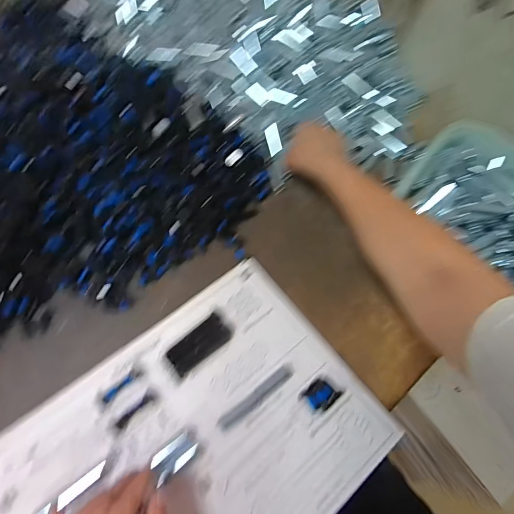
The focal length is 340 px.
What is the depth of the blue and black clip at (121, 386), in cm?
37.7
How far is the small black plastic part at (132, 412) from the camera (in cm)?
36.9
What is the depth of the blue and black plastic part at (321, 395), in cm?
38.6
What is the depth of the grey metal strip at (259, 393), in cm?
38.8
